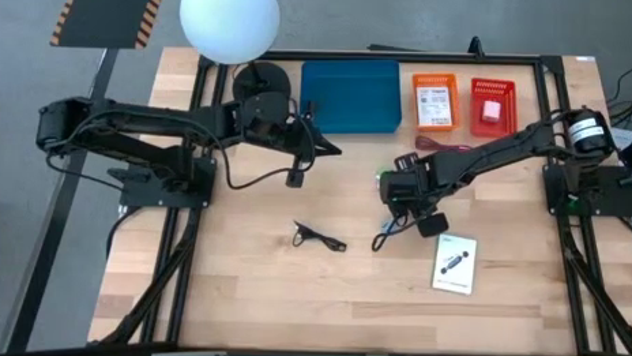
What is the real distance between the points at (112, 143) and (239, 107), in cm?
23.3
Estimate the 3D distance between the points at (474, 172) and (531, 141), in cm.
12.6
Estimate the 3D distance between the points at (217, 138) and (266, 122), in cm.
10.0
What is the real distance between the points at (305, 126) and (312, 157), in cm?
8.2
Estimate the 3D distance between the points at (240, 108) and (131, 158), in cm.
23.8
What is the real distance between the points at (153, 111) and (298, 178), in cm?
28.2
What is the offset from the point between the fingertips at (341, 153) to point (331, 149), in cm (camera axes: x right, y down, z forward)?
-1.9, -0.9, -0.8
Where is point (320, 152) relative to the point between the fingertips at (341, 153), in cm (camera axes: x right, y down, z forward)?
-3.9, -0.5, -3.4
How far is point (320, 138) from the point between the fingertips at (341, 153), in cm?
6.2
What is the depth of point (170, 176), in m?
0.904
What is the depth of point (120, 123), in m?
0.705
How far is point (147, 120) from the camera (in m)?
0.729
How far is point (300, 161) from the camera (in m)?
0.871
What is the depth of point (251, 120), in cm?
78.1
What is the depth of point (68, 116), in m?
0.712
